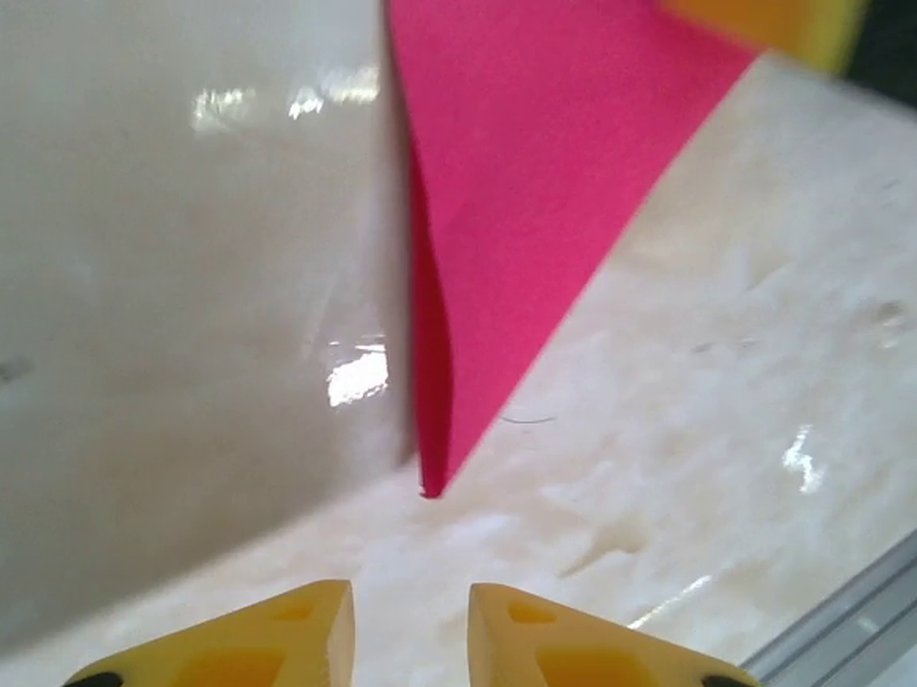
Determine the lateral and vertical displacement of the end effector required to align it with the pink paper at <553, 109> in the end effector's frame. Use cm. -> 2.3 cm to the right, 6.8 cm up
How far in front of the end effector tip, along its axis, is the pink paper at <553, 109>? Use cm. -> approx. 4.4 cm
